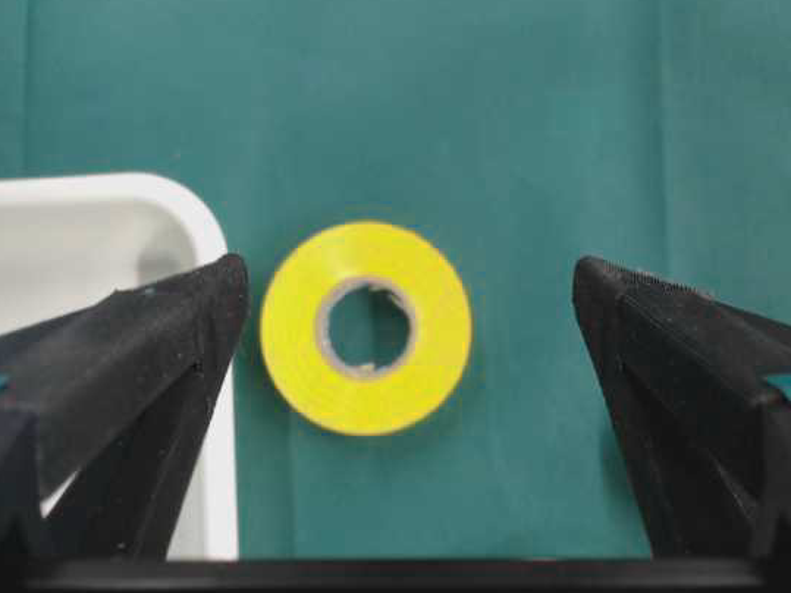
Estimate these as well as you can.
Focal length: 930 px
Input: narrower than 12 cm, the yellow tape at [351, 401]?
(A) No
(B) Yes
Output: B
